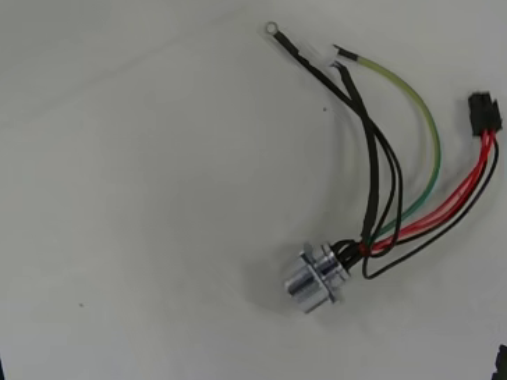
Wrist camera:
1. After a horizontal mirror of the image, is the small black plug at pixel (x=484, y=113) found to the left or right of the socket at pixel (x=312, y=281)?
Left
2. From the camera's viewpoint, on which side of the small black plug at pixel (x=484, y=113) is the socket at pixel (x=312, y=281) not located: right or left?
Right
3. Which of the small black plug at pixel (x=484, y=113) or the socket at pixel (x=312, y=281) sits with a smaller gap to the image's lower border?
The socket
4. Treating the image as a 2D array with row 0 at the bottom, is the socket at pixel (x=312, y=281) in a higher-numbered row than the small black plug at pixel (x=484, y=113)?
No
